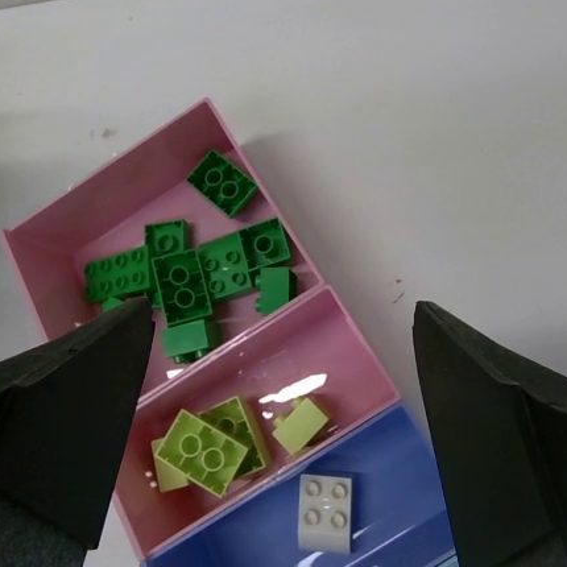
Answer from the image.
the dark green lego at 226,185 how wide
I need it in mm. Roughly is fine. -> 32 mm
Where along the depth axis is the dark green lego at 226,185, counting from the camera? I need it in mm. Roughly is fine. -> 367 mm
What is the Euclidean distance between the blue bin at 401,526 and the dark green lego at 226,185? I need it in mm. Roughly is fine. -> 250 mm
How far from the camera would you say the blue bin at 401,526 is? I need it in mm. Roughly is fine. -> 317 mm
